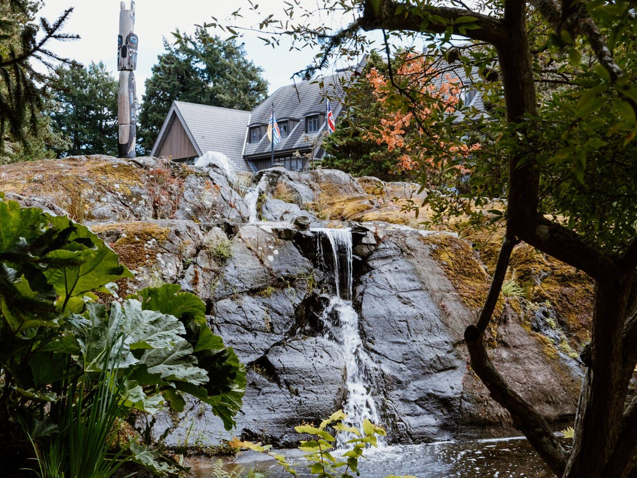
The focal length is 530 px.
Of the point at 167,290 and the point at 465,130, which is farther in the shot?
the point at 167,290

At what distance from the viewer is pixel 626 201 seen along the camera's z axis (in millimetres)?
2303

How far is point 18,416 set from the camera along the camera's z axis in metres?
2.14

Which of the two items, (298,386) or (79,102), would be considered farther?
(79,102)

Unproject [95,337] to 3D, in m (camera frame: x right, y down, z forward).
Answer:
(-0.96, 0.42, 2.27)

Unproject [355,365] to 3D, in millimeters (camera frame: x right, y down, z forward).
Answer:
(465, 1588, 6598)

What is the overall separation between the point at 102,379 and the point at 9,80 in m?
2.26

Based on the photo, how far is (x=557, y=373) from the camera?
6922 millimetres

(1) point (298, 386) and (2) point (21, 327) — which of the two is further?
(1) point (298, 386)

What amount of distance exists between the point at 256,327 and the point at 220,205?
3.98 m

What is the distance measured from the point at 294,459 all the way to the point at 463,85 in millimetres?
3877

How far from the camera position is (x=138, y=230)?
6305 mm

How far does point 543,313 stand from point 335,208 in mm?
5219

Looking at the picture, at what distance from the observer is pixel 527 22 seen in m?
3.09

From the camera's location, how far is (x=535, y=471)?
4.92m

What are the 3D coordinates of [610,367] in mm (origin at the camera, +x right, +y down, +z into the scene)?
(1356, 594, 2443)

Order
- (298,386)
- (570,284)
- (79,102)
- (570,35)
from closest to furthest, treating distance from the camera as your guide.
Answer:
(570,35) → (298,386) → (570,284) → (79,102)

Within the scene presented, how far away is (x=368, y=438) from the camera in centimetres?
205

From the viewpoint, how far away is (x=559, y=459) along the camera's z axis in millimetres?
2752

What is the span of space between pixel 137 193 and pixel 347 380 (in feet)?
15.8

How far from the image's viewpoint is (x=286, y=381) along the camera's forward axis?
19.8ft

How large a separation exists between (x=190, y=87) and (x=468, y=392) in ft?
122

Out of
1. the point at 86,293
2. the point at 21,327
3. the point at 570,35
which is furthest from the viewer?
the point at 86,293
